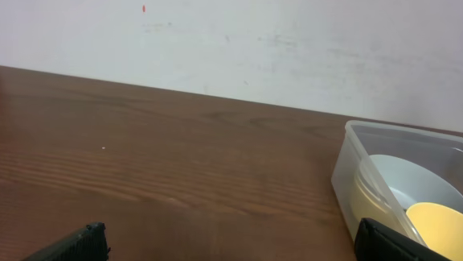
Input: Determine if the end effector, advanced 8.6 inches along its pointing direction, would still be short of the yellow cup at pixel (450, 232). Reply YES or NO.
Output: NO
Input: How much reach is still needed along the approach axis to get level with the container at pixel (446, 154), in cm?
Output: 25.9
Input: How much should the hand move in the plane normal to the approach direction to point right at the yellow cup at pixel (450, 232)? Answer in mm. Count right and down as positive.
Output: (207, 107)
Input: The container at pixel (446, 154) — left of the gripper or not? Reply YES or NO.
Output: NO
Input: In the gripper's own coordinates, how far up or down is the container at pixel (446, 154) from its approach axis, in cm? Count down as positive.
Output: 10.9
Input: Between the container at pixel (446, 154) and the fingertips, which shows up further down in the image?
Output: the fingertips
